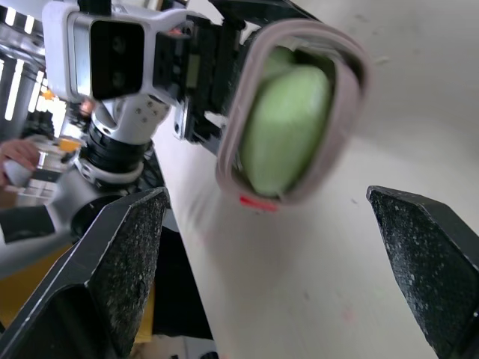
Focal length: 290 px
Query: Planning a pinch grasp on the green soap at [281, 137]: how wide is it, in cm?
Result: Approximately 2.5 centimeters.
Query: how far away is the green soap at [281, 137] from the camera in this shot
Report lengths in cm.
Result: Around 9.8 centimeters.
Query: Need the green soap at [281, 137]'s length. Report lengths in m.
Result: It's 0.048 meters long.
